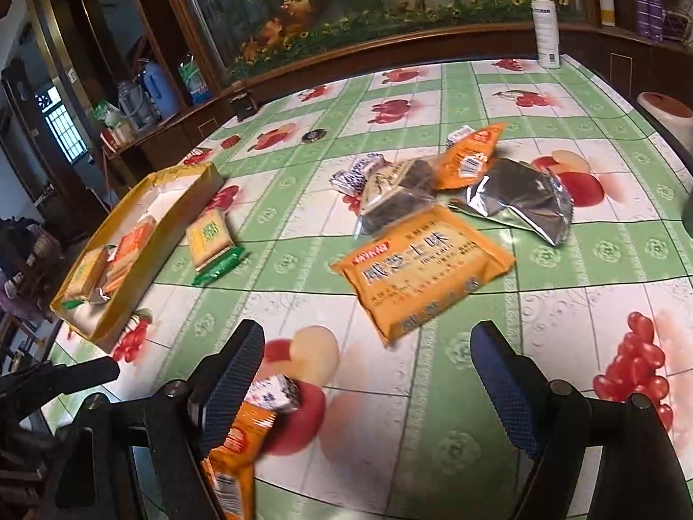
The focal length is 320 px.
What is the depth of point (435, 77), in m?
0.504
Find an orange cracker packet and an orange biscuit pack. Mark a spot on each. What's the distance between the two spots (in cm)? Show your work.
Orange cracker packet: pixel (429, 259), depth ≈ 19.3 cm
Orange biscuit pack: pixel (228, 467), depth ≈ 12.7 cm
Gap across the image ≈ 16.1 cm
Depth gap = 19.3 − 12.7 = 6.6 cm
Total distance = √(gap across the image² + depth gap²) = √(16.1² + 6.6²) = 17.4 cm
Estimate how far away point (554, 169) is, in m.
0.246
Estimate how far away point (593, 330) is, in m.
0.141
